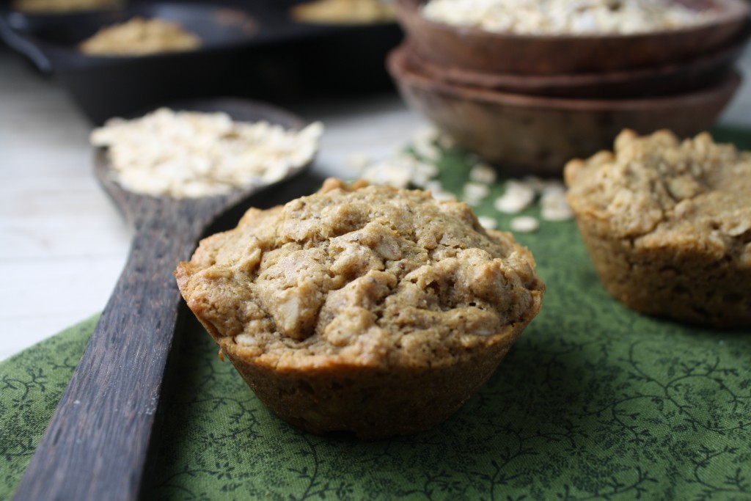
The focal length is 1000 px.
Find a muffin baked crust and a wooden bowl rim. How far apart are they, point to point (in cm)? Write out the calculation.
Muffin baked crust: at (362, 306), depth ≈ 21.5 cm
Wooden bowl rim: at (555, 104), depth ≈ 30.0 cm
Offset in the image plane ≈ 8.0 cm
Depth offset = 30.0 - 21.5 = 8.5 cm
Straight-line distance = √(offset in the image plane² + depth offset²) = √(8.0² + 8.5²) = 11.7 cm
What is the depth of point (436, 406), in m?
0.222
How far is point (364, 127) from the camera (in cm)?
38.5
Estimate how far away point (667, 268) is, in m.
0.250
